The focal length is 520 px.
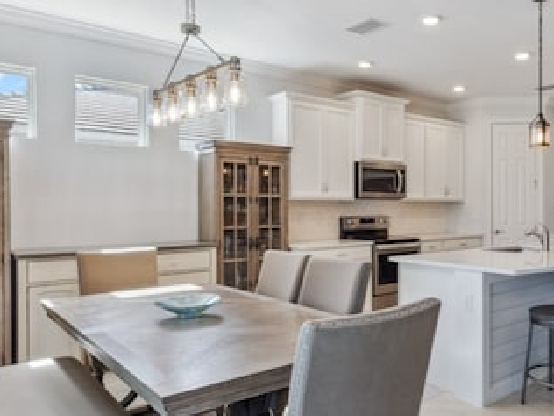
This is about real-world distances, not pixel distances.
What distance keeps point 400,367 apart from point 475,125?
5700 millimetres

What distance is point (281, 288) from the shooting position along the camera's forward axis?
3257 mm

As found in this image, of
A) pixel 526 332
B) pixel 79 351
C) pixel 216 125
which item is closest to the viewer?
pixel 526 332

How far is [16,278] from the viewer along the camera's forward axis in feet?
13.1

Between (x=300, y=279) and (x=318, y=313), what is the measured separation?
653 mm

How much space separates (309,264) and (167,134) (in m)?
2.39

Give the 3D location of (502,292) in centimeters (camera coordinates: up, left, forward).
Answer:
(-55, -147, 321)

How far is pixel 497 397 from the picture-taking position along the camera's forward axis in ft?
10.4

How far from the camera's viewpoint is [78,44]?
4.57m

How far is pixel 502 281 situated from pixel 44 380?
8.26 ft

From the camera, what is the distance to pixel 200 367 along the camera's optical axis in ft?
5.72

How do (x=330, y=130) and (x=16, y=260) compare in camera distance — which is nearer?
(x=16, y=260)

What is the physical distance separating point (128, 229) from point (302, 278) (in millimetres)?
2115

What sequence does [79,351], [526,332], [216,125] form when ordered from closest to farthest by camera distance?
[526,332] < [79,351] < [216,125]

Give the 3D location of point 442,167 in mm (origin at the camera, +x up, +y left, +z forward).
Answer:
(517, -2122, 6418)

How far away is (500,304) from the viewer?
3.21 m

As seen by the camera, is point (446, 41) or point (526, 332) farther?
point (446, 41)

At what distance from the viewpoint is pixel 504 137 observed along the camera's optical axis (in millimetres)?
6283

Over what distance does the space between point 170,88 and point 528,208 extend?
15.7 feet

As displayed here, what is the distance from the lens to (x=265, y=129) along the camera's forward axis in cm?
548

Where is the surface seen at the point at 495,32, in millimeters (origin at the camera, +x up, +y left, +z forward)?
(1419, -1759, 3976)

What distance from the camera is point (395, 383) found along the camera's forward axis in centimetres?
151

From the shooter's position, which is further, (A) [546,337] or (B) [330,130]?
(B) [330,130]
